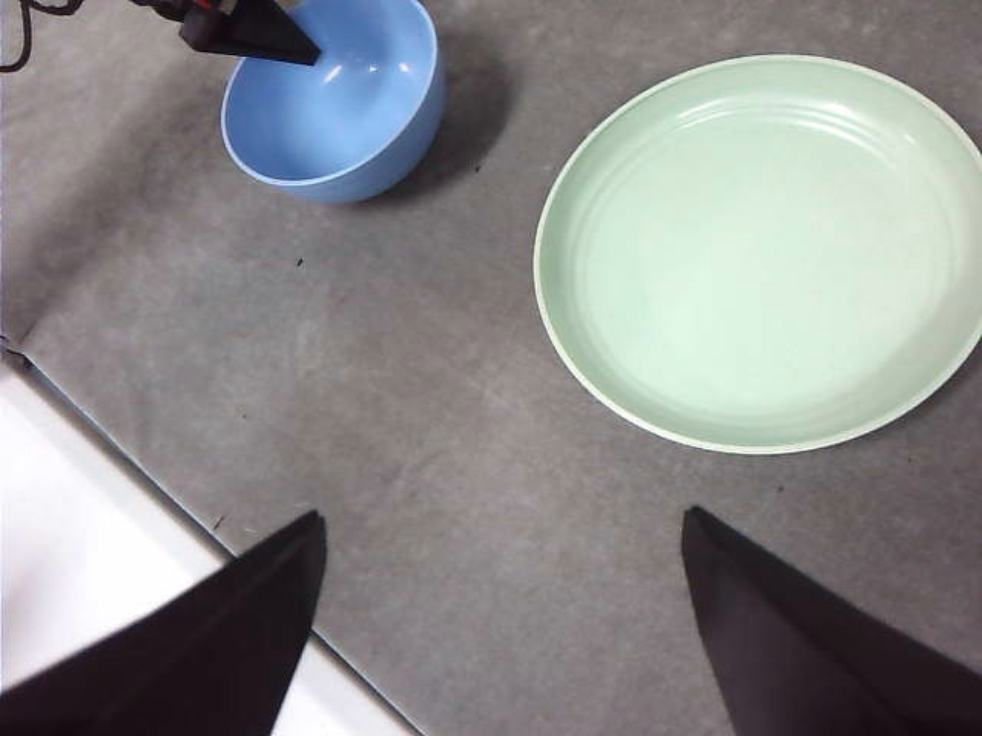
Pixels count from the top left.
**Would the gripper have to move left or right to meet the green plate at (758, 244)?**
Right.

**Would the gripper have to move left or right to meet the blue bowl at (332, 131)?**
Left.

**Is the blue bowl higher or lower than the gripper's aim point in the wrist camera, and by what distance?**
5.2 cm up.

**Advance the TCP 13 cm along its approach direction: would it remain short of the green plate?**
Yep.

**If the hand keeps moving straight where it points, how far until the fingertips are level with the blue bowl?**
35.9 cm.

